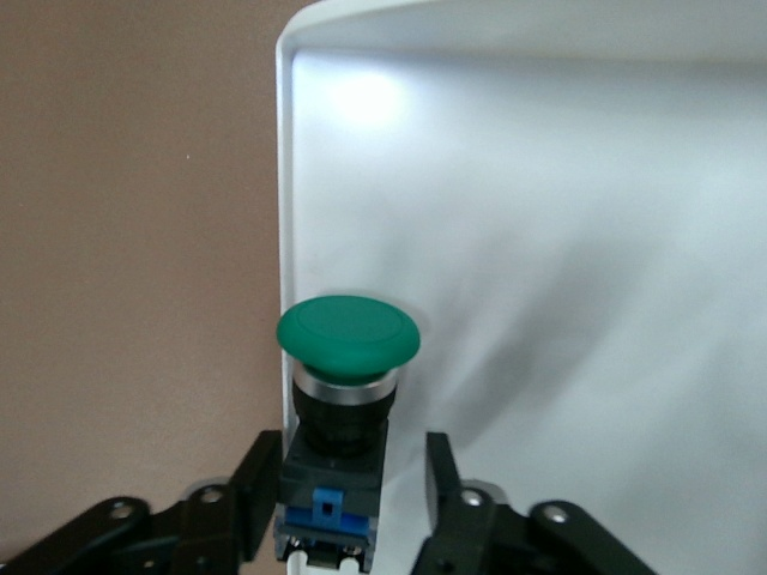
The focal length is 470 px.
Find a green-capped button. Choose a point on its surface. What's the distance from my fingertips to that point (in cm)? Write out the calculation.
Where the fingertips would meet: at (355, 458), depth: about 16.4 cm
Green-capped button: at (350, 338), depth: about 14.9 cm
Forward = object depth - fingertip depth = 14.9 - 16.4 = -1.5 cm
Right of the fingertips: about -0.1 cm
Down from the fingertips: about -4.4 cm
Straight-line distance = sqrt(forward^2 + right^2 + down^2) = sqrt((-1.5)^2 + (-0.1)^2 + (-4.4)^2) = 4.6 cm
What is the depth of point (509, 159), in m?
0.189
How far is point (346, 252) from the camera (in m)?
0.205
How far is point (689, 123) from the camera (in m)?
0.180
